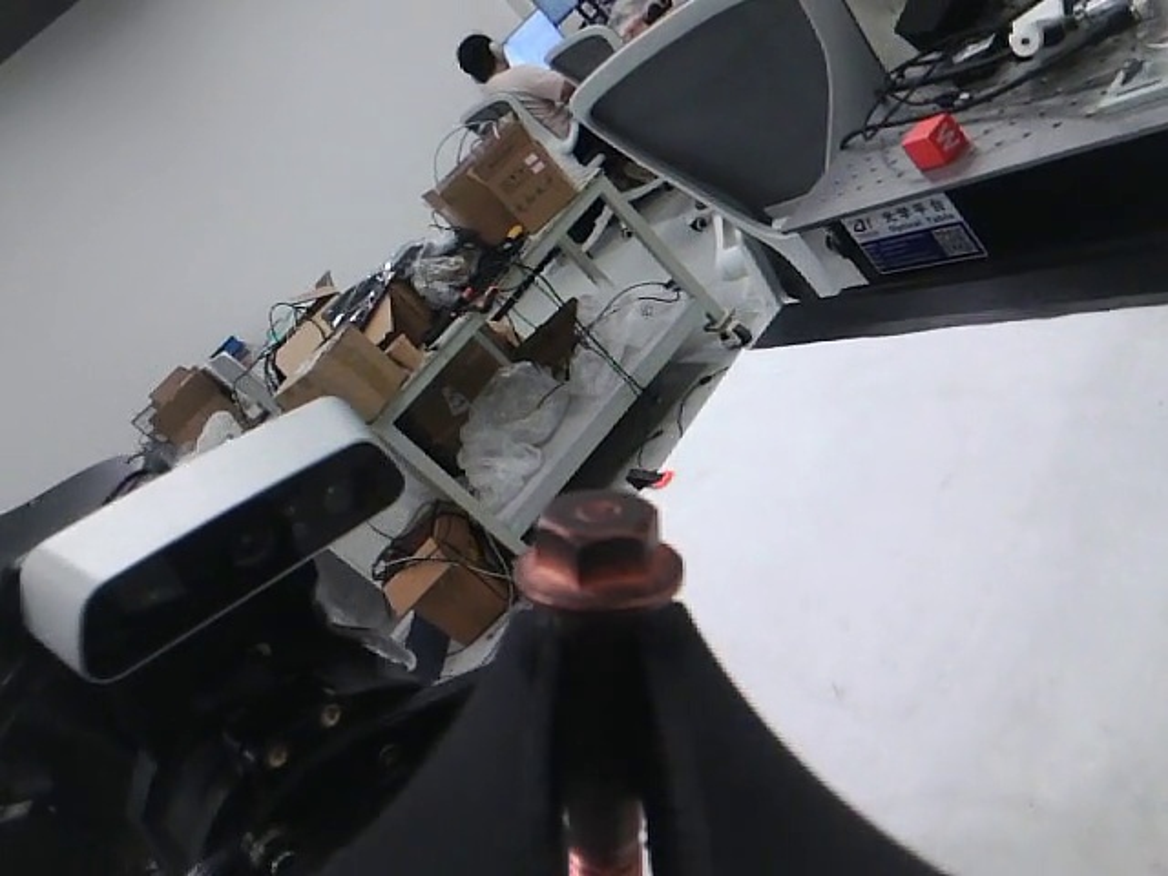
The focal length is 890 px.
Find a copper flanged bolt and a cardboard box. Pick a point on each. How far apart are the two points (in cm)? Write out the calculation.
Copper flanged bolt: pixel (597, 557), depth ~ 9.6 cm
Cardboard box: pixel (347, 369), depth ~ 202.2 cm
Gap in the image plane ~ 55.5 cm
Depth gap = 202.2 - 9.6 = 192.6 cm
Straight-line distance = sqrt(gap in the image plane**2 + depth gap**2) = sqrt(55.5**2 + 192.6**2) = 200.4 cm
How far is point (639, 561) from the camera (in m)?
0.097
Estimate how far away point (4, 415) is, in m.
3.100
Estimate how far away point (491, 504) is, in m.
2.230
